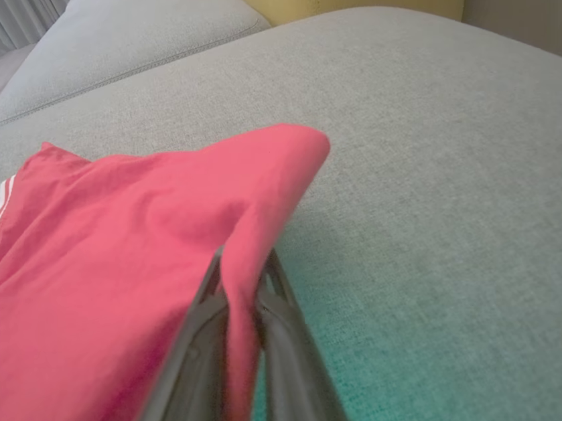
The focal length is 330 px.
The Euclidean distance from point (67,235) to the red cloth at (134,247) measures 1.8 inches.
From the viewpoint of this photo, point (270,209) is 3.9 inches away.
The image puts point (527,174) at a depth of 6.9 inches.
Between point (67,235) and point (465,419), the one lying at greater depth is point (67,235).
The distance from point (224,107) to point (465,419) is 9.2 inches.
